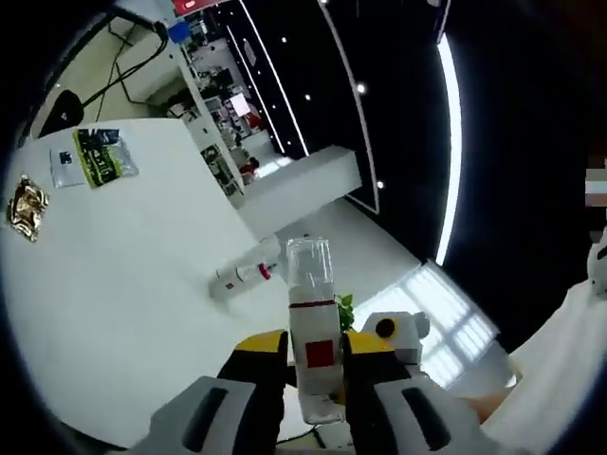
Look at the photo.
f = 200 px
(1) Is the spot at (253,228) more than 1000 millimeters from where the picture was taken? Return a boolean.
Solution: True
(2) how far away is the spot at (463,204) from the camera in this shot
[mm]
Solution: It's about 1905 millimeters away.
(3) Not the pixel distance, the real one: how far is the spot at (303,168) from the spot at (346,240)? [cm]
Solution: 143.9 centimeters
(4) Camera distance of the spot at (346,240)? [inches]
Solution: About 137.4 inches from the camera.
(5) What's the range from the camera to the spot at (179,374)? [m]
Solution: I'd estimate 0.167 meters.
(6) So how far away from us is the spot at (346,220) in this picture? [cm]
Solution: Roughly 384.0 centimeters.
